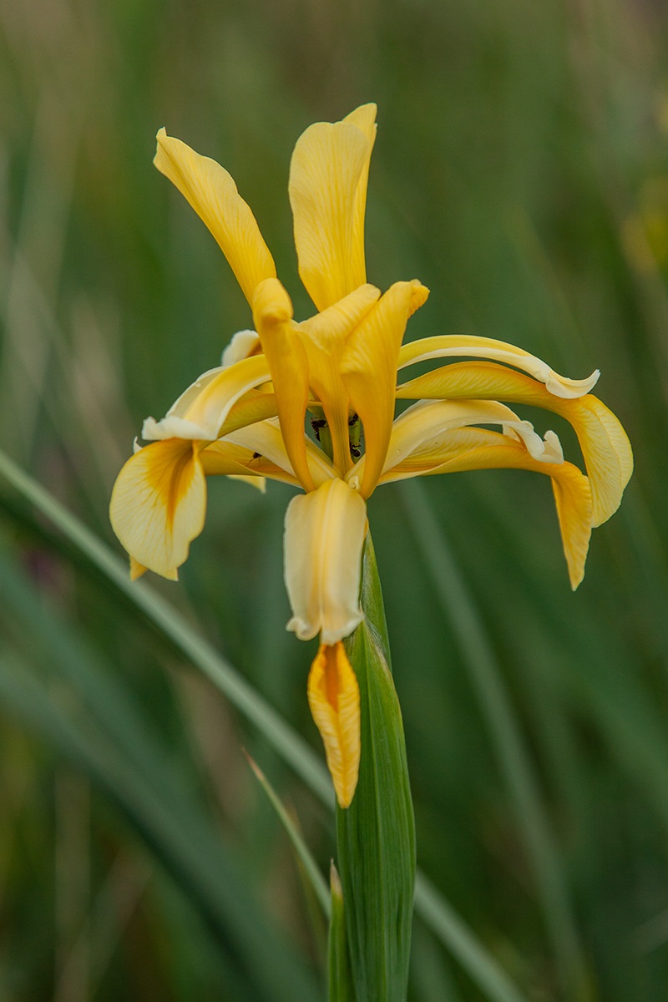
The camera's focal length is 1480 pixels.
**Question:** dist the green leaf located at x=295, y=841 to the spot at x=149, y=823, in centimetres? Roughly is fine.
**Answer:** 6 centimetres

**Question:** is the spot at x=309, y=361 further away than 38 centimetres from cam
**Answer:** no

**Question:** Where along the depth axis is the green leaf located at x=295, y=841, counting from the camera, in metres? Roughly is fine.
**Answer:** 0.23 metres

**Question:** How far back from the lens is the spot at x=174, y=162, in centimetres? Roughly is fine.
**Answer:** 22 centimetres

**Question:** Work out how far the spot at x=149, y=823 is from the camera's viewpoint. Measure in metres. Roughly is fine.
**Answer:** 0.29 metres

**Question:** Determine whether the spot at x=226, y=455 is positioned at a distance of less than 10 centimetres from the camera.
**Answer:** no

